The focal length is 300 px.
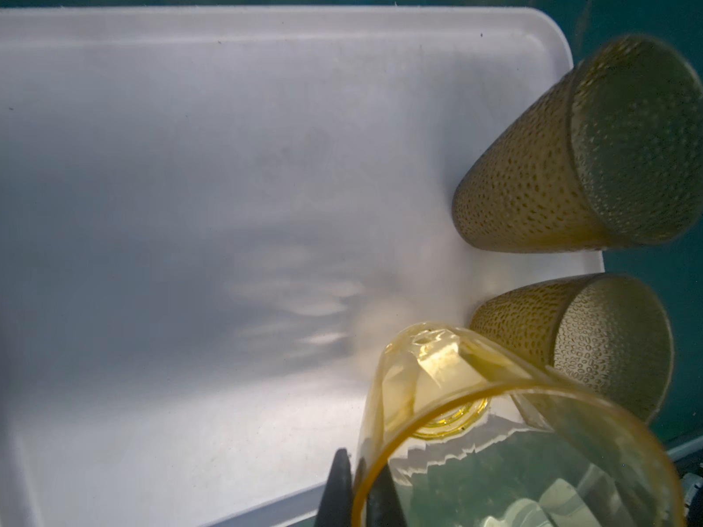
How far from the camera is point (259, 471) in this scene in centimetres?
16.8

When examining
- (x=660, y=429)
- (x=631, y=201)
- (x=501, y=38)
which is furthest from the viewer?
(x=660, y=429)

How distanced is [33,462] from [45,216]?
116 millimetres

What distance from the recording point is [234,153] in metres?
0.173

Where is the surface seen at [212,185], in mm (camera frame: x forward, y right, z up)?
(170, -78, 40)

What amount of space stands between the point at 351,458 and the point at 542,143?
189mm

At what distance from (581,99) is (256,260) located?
16.7 centimetres

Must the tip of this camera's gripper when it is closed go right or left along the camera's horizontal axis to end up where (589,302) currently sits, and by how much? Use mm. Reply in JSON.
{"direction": "right", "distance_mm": 111}

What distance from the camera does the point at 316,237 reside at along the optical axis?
181mm

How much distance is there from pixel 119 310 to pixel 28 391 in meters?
0.055

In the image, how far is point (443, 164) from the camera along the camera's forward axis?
0.202 metres

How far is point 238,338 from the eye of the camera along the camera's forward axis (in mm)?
169

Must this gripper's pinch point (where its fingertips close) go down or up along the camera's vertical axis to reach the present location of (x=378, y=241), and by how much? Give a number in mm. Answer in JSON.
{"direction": "up", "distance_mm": 68}

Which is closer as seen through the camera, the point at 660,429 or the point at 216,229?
the point at 216,229

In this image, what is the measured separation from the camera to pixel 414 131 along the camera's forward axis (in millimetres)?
198

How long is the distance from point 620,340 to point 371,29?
0.213 metres

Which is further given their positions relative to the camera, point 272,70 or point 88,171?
point 272,70

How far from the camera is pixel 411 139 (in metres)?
0.197

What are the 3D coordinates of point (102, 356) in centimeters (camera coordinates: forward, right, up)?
(15.4, -13.1, -4.6)

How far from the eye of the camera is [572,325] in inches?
5.39

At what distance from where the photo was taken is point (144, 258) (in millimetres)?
161

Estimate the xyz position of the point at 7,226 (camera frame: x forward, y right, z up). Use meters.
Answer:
(0.148, -0.169, 0.017)

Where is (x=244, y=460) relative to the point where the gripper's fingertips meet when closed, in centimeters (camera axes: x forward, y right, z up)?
(7.5, -6.3, -5.2)

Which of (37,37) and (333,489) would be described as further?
(37,37)

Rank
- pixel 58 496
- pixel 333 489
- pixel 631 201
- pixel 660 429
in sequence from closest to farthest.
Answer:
pixel 333 489 < pixel 631 201 < pixel 58 496 < pixel 660 429

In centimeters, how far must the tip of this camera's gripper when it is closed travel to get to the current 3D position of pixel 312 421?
9.5

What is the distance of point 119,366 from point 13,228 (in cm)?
8.1
